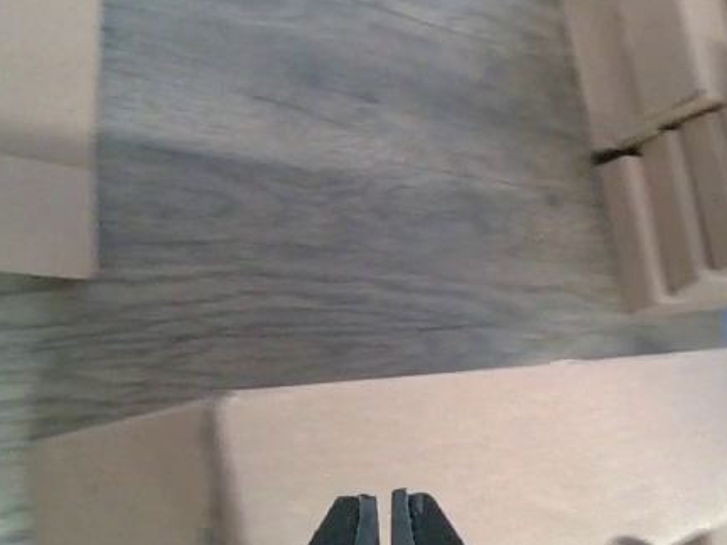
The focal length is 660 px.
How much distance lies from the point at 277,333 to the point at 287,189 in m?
0.085

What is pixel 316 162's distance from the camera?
1.325ft

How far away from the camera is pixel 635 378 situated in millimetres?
228

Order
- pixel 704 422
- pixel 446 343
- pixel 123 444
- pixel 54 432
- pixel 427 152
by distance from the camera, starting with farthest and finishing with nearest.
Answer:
pixel 427 152
pixel 446 343
pixel 54 432
pixel 704 422
pixel 123 444

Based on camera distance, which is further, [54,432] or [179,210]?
[179,210]

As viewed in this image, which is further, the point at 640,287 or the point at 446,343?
the point at 640,287

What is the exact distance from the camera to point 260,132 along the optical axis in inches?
15.14

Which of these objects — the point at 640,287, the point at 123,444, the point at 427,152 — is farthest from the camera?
the point at 640,287

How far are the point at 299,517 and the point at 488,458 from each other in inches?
2.24

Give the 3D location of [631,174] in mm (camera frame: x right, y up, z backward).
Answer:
(234, 85, -570)

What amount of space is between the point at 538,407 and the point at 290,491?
0.086 meters

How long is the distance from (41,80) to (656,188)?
1.567ft

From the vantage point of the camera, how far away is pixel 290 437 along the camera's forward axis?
0.140 m

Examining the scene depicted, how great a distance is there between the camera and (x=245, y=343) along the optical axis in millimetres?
346

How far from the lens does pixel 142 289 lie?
1.050ft

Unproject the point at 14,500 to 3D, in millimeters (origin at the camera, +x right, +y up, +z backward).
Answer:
(-141, -92, -267)

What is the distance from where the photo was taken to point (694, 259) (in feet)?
1.760

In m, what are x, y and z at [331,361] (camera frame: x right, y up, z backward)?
(-0.018, -0.051, -0.374)

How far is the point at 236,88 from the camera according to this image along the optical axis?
1.254 ft

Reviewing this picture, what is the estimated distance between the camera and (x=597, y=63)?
1.958 ft

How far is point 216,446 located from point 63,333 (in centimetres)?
19.2

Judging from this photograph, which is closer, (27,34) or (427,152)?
(27,34)

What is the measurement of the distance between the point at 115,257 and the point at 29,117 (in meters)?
0.073
